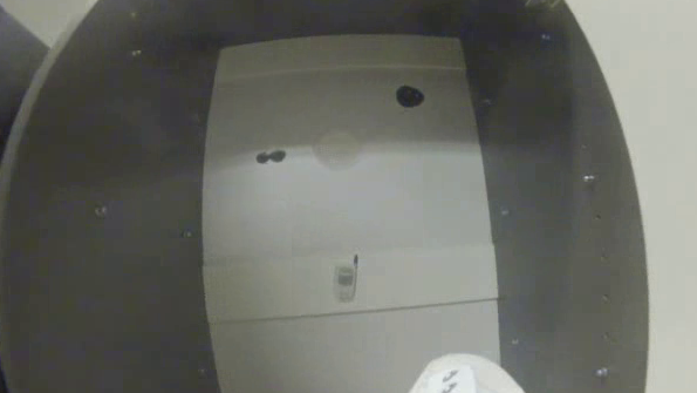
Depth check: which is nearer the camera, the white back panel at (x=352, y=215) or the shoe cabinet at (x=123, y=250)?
The shoe cabinet.
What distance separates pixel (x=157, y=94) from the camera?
Approx. 34.2cm.
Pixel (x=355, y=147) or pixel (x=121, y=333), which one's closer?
Pixel (x=121, y=333).
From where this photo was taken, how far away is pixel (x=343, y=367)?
Approx. 39.6cm.
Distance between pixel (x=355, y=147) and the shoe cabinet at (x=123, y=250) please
Approx. 30.6cm.
